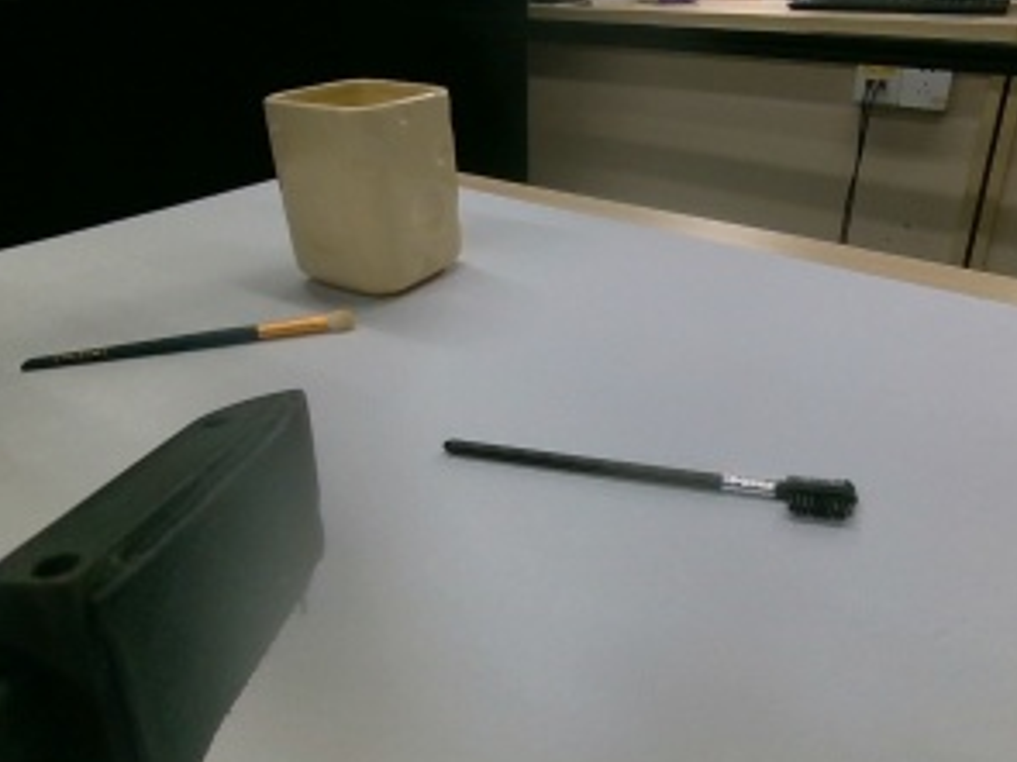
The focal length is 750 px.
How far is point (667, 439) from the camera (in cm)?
31.7
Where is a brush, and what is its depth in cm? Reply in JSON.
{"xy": [325, 322], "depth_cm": 40.4}
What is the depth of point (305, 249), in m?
0.45
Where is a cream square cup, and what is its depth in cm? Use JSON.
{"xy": [360, 132], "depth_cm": 39.2}
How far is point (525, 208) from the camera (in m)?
0.60
